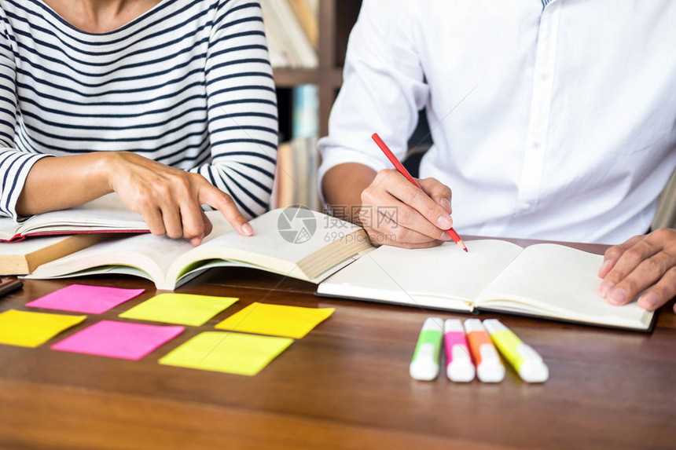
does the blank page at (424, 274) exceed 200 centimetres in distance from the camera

no

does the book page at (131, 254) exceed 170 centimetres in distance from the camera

no

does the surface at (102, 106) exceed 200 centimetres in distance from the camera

no

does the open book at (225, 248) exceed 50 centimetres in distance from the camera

yes

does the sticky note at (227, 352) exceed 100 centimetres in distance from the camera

no

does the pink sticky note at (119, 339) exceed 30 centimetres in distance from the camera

yes

